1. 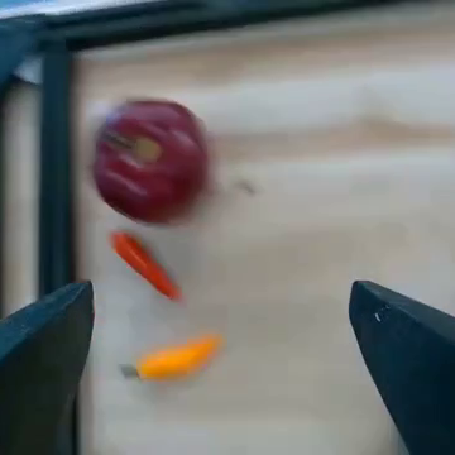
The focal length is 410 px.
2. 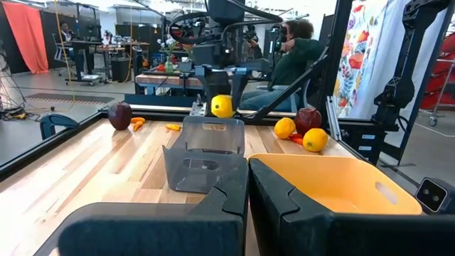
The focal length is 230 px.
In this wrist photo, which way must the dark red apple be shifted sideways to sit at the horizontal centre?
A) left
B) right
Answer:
A) left
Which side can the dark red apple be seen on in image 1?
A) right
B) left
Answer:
B) left
